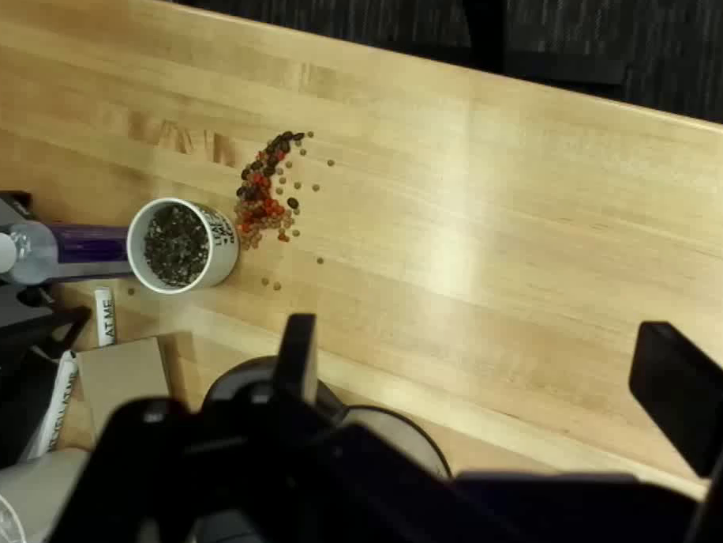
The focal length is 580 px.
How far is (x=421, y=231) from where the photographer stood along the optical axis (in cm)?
48.9

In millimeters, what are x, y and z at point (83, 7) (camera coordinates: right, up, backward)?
(-268, 255, -562)

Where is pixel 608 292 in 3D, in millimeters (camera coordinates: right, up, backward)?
(194, -16, -454)

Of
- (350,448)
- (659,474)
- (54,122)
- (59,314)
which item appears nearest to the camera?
(350,448)

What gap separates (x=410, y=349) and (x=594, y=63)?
92.6 centimetres

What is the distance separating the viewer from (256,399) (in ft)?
0.362

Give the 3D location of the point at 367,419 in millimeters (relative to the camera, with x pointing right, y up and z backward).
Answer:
(5, -126, -494)

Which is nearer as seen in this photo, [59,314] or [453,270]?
[453,270]

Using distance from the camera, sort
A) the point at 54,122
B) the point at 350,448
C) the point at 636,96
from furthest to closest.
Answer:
1. the point at 636,96
2. the point at 54,122
3. the point at 350,448

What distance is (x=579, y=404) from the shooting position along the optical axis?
0.463 m

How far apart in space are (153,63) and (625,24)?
1.012m

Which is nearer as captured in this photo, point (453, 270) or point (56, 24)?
point (453, 270)

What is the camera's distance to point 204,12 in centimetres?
53.0

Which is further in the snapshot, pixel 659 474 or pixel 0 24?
pixel 0 24

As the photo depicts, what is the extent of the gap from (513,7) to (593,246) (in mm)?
953

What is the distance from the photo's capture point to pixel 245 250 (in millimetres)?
531

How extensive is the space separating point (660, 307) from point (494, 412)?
154 millimetres

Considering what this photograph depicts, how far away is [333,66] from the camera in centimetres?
50.2

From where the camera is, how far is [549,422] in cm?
47.0

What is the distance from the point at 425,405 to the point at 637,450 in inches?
6.69

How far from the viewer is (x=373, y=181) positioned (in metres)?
0.498

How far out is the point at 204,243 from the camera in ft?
1.635

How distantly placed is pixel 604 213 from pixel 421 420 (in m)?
0.227
